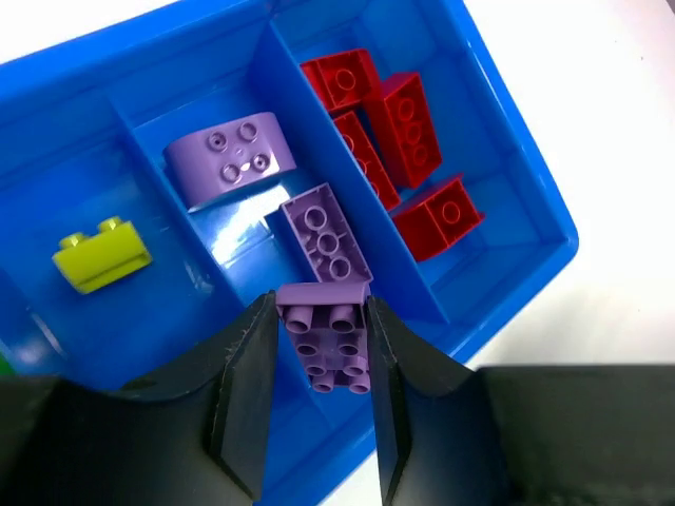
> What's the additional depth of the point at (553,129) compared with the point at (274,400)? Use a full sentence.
In this image, the point at (553,129) is behind the point at (274,400) by roughly 5.1 inches.
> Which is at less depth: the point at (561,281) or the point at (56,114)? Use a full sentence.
For the point at (561,281) versus the point at (56,114), closer to the camera is the point at (56,114).
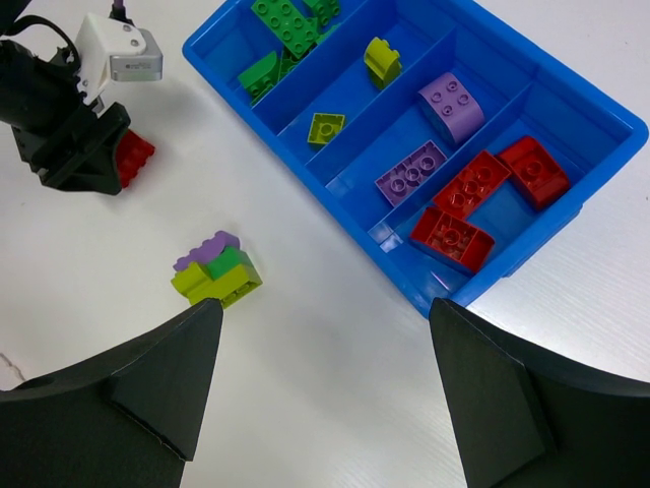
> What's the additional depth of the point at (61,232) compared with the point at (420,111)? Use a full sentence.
In this image, the point at (61,232) is behind the point at (420,111) by roughly 3.4 inches.
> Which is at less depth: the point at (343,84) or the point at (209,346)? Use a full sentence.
For the point at (343,84) versus the point at (209,346), closer to the camera is the point at (209,346).
